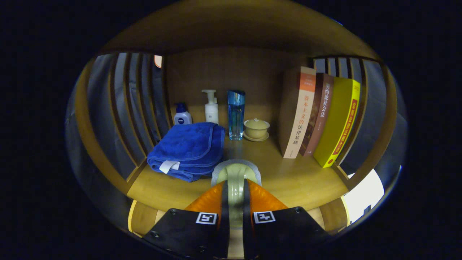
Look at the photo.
Sorting items by how far they are from the camera, farthest first, does the lidded cup come after the leaning books?
No
Applying a synthetic depth-of-field filter focused right near the lens, which would lose less detail, the leaning books or the lidded cup?
The leaning books
Suppose the picture is shown in a mirror. Does the leaning books then appear on the left?
Yes
